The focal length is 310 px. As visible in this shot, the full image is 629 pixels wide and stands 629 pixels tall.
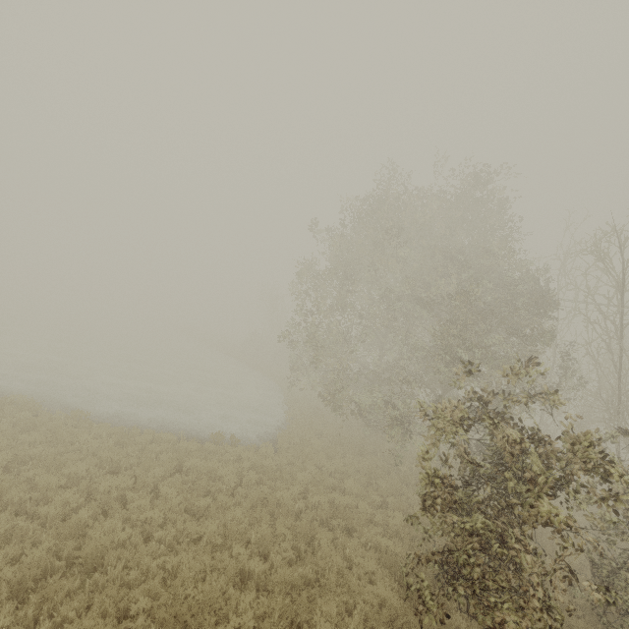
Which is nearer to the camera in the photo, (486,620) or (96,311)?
(486,620)

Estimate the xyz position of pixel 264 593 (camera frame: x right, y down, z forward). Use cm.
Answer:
(-103, 576, 650)

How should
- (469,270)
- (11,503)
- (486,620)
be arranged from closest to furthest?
1. (486,620)
2. (11,503)
3. (469,270)

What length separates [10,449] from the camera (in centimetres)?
932

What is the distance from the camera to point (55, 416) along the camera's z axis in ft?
39.3

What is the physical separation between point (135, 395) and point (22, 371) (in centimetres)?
605

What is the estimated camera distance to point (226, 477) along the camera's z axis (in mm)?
10602

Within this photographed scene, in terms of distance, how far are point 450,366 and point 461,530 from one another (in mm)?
8513

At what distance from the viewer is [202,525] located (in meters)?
8.05

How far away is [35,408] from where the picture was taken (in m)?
12.1

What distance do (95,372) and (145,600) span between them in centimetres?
1897

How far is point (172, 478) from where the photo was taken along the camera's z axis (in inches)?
378

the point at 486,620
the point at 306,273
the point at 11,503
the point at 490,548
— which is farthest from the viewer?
the point at 306,273

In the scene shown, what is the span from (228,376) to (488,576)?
1037 inches

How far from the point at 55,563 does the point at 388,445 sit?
49.9ft

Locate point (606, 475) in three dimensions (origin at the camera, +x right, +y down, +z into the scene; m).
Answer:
(4.73, 2.60, 5.09)

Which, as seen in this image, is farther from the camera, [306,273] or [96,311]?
[96,311]

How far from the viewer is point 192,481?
32.8 feet

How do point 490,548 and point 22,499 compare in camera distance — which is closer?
point 490,548

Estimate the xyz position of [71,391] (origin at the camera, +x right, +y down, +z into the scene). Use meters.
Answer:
(-12.39, 3.93, 16.02)

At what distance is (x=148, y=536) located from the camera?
25.0 feet

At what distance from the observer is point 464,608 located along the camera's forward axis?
7.48m
